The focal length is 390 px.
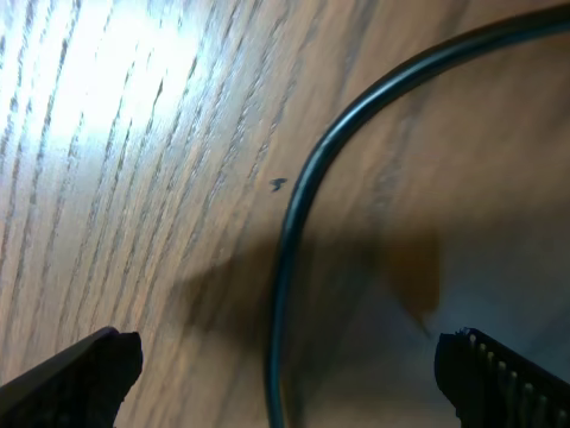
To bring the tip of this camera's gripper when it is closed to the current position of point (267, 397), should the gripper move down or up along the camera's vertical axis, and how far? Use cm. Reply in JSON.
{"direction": "down", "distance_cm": 2.3}

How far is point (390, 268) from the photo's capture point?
102 mm

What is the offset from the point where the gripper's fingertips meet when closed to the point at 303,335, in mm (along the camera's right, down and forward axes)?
(5, 2, 17)

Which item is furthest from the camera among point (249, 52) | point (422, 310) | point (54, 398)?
point (422, 310)

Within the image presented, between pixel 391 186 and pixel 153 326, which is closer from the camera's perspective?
pixel 391 186

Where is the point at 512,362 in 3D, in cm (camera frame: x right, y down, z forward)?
(4.3, 2.8, 7.2)

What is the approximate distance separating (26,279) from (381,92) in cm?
11.1

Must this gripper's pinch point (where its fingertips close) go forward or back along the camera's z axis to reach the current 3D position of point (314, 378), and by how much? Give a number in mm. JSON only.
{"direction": "forward", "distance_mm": 23}

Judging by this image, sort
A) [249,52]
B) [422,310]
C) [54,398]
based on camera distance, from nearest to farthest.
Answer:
1. [54,398]
2. [249,52]
3. [422,310]

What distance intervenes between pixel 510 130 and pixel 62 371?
10.5 cm

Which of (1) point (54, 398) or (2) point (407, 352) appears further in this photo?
(2) point (407, 352)

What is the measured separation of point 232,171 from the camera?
0.096 m

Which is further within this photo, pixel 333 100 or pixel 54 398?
pixel 333 100

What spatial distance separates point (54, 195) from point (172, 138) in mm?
37

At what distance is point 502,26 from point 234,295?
0.299 feet

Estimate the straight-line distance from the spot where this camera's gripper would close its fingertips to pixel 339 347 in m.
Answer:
0.024

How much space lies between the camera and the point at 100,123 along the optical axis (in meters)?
0.094

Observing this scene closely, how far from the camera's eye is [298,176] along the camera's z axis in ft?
0.311

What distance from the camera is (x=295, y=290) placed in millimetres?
107

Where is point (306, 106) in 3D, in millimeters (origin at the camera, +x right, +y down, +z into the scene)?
(5, -25, 88)

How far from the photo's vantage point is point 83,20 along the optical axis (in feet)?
0.281

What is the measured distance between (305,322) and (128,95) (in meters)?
0.075

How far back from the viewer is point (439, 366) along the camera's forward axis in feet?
0.302

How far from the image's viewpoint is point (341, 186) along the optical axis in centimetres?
9.5

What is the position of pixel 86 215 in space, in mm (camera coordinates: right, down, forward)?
(-53, 0, 103)

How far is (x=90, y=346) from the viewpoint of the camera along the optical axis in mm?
78

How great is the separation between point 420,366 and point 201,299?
0.068m
